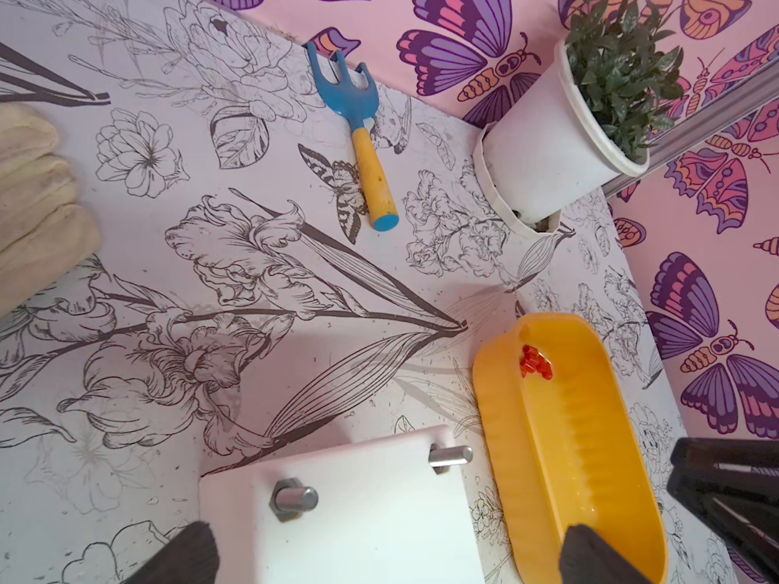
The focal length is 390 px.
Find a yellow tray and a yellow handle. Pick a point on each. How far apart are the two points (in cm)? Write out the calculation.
Yellow tray: pixel (561, 440), depth ~ 43.5 cm
Yellow handle: pixel (373, 179), depth ~ 36.4 cm
Gap across the image ~ 32.5 cm
Depth gap = 43.5 - 36.4 = 7.1 cm
Straight-line distance = sqrt(gap across the image**2 + depth gap**2) = sqrt(32.5**2 + 7.1**2) = 33.3 cm
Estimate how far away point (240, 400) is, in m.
0.256
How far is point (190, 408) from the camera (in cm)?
23.8
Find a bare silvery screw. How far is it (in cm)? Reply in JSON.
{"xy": [292, 497], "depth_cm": 14.5}
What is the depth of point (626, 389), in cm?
56.1
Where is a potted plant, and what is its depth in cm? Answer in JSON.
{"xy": [573, 133], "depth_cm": 40.9}
